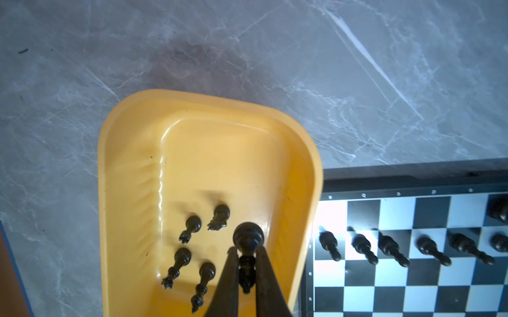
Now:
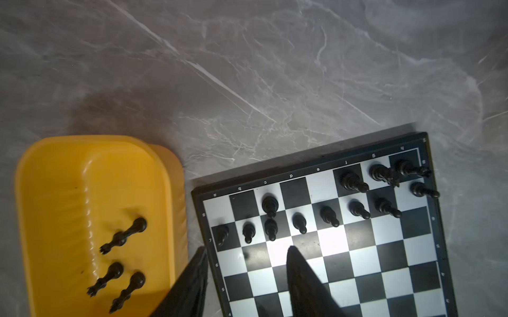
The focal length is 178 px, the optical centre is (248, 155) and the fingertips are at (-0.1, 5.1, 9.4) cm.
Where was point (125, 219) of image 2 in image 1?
[204, 203]
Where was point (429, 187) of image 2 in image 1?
out of view
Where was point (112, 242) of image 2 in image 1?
[189, 228]
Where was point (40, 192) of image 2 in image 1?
[123, 161]
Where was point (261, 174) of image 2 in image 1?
[394, 183]
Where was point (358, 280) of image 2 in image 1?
[469, 314]
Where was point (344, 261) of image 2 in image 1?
[461, 295]
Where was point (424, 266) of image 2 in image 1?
out of view
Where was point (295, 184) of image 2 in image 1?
[435, 202]
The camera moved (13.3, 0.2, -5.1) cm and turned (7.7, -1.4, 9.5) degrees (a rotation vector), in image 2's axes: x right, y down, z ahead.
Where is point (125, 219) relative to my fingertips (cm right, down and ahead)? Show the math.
Same point in image 1: (204, 203)
Lens distortion: small
Without the rotation = (204, 203) rotated by (-7.7, 1.4, -9.5) degrees = (217, 236)
Disparity in x = 217 - 125 = 92 px
Pixels from centre = 217 - 248 = -31 px
Depth = (focal length × move right - pixels from centre × move ahead) / disparity = (178 × 13.3 - (-31) × (-5.1)) / 92 = (2367.4 - 158.1) / 92 = 2209.3 / 92 = 24.0 cm
Right of the camera ≈ -16.4 cm
Down from the camera ≈ 8.1 cm
From the fingertips = (right, down, depth) - fingertips = (-16.4, 8.1, 24.0) - (-0.1, 5.1, 9.4) = (-16.3, 3.0, 14.6) cm
Would closing now pinch that exact spot? no
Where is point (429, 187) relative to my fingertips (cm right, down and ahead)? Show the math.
Same point in image 1: out of view, so can't triangulate
Depth ≈ 20.2 cm
Right of the camera ≈ 20.6 cm
Down from the camera ≈ 3.4 cm
From the fingertips = (right, down, depth) - fingertips = (20.6, 3.4, 20.2) - (-0.1, 5.1, 9.4) = (20.7, -1.7, 10.8) cm
Would closing now pinch that exact spot? no
